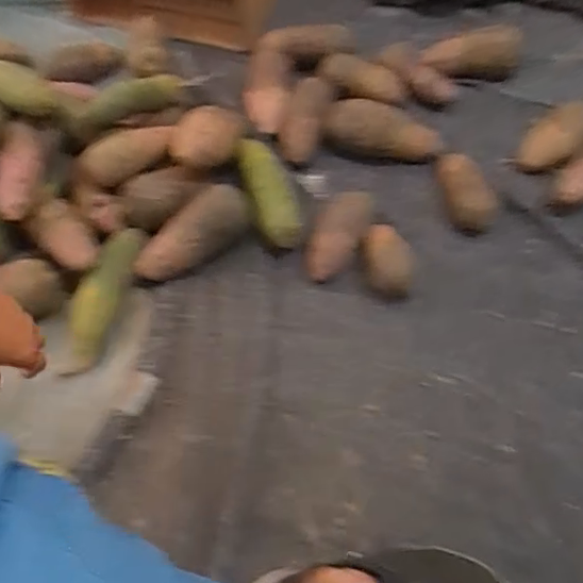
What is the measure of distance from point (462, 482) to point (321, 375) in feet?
0.642

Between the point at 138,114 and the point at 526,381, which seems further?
the point at 138,114

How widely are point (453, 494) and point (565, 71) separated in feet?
2.372

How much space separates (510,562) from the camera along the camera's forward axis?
0.599 metres

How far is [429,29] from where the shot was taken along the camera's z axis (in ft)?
3.540

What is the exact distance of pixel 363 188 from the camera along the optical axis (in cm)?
83.4

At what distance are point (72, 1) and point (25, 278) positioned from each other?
71.5cm

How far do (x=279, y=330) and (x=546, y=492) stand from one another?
351 mm

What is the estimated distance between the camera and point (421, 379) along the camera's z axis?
71.1cm

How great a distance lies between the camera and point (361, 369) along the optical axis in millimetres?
714

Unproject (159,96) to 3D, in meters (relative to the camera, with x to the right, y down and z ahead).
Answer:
(-0.197, -0.290, 0.878)

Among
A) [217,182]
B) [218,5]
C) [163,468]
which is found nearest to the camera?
[163,468]

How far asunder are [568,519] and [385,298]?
1.053ft

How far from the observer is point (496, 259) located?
81.1 centimetres

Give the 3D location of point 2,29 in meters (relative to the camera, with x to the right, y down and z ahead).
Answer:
(-0.525, -0.477, 1.076)

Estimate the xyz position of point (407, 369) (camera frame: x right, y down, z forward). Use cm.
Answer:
(14.1, 9.5, 71.7)

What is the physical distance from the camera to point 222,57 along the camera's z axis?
103.9 centimetres

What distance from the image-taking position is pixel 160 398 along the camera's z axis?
68.4 centimetres

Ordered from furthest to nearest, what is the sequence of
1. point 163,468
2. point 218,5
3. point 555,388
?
point 218,5 → point 555,388 → point 163,468

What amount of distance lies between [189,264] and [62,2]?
0.753 m

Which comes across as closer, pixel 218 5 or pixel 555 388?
pixel 555 388

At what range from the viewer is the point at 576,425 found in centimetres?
68.5

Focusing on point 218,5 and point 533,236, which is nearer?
point 533,236
